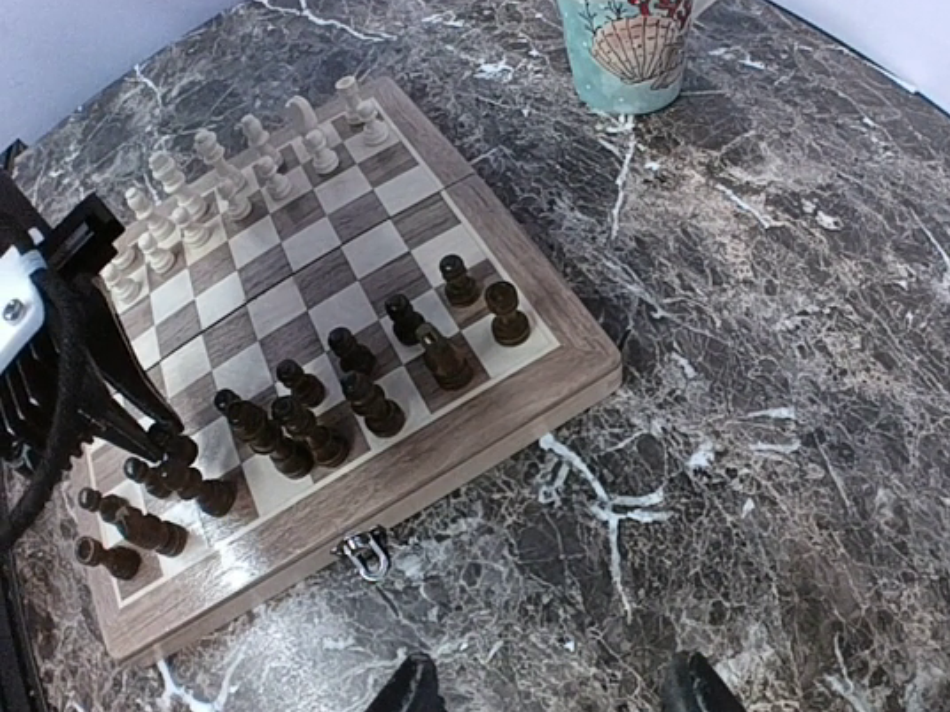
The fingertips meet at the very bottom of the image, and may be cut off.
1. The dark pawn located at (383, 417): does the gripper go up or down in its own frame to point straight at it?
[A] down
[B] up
[A] down
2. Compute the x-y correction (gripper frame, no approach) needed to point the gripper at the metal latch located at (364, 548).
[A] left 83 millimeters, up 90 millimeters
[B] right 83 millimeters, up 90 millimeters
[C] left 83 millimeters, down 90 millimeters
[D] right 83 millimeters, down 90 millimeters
[C] left 83 millimeters, down 90 millimeters
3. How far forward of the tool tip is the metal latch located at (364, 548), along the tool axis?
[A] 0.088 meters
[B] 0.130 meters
[B] 0.130 meters
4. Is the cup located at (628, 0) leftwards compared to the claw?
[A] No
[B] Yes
[A] No
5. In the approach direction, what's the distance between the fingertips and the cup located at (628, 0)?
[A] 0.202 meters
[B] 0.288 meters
[B] 0.288 meters
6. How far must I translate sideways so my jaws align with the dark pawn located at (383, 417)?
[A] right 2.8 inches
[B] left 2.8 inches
[B] left 2.8 inches
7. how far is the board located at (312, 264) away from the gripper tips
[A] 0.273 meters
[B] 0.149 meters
[A] 0.273 meters
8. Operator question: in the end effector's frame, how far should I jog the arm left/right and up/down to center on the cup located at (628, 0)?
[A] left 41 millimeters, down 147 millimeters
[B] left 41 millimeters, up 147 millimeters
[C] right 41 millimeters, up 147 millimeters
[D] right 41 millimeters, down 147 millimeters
[C] right 41 millimeters, up 147 millimeters
